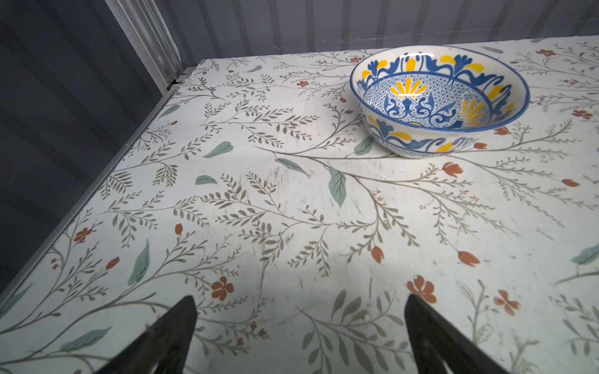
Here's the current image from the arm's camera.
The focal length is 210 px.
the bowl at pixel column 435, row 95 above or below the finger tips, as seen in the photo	above
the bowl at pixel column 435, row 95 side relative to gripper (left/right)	right
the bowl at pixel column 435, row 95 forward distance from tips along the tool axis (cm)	16.0
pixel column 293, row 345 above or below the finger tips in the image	below
